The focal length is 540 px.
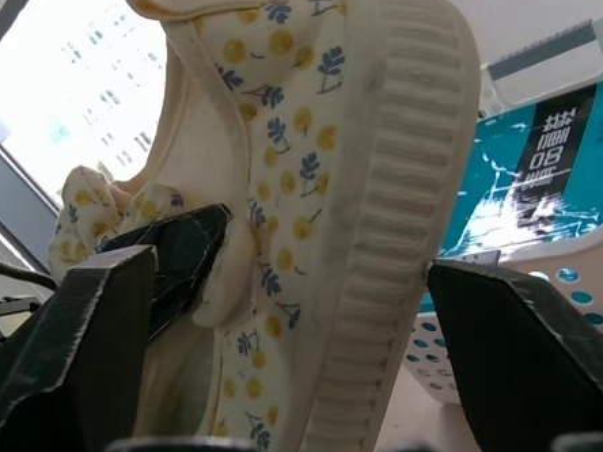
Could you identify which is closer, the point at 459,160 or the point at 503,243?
the point at 459,160

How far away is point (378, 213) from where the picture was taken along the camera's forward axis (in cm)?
9.9

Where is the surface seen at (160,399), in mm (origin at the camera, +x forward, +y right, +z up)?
(141, -38, -47)

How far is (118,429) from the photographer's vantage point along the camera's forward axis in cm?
6.9

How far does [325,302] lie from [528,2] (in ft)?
2.189

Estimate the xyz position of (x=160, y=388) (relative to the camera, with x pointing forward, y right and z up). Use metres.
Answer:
(0.141, -0.038, -0.044)

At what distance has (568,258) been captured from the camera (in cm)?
24.0

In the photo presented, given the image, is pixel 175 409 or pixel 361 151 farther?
pixel 175 409

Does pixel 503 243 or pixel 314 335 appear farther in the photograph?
pixel 503 243

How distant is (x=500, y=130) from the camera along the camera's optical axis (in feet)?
1.479

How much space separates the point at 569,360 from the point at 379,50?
5.9cm

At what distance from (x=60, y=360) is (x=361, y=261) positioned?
60mm

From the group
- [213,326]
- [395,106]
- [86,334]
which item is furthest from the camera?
[213,326]

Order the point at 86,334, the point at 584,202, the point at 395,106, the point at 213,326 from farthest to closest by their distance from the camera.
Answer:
the point at 584,202, the point at 213,326, the point at 395,106, the point at 86,334

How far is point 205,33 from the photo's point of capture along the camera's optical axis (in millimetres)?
121

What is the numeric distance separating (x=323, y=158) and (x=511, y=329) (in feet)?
0.153

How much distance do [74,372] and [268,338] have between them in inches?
2.48

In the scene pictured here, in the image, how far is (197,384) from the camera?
138mm

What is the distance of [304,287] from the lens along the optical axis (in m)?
0.109

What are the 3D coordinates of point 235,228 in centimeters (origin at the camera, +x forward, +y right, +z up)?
(12.8, -1.6, -0.1)

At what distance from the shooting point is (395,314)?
10.5 cm

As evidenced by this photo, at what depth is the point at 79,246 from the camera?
16.5 centimetres

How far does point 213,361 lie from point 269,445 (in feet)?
0.094
